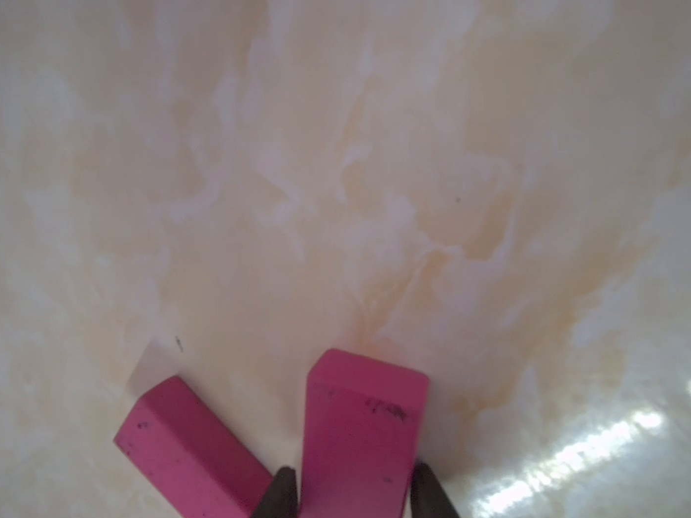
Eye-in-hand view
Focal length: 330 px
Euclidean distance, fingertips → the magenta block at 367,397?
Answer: 0.03 m
